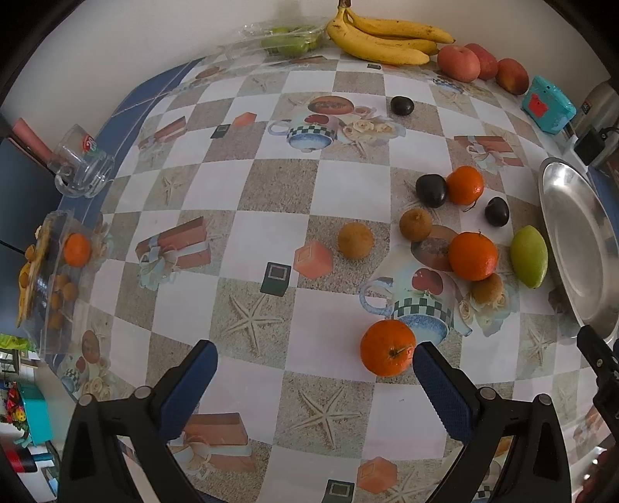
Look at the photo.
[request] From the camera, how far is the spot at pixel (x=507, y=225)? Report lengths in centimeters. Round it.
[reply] 17 cm.
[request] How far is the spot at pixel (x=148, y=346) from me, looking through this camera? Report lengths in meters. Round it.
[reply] 0.18 m.
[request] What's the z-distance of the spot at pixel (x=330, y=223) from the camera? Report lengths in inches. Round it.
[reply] 7 in.
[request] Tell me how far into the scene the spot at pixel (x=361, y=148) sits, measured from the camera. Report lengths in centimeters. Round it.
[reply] 21 cm.
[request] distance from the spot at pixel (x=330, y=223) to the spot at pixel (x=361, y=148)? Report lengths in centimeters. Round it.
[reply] 9 cm.
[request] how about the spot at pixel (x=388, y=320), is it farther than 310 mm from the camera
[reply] No.
